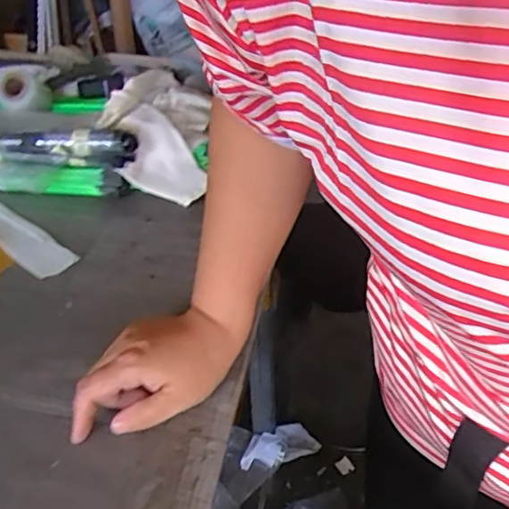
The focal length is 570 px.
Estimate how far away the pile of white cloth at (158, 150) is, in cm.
65.4
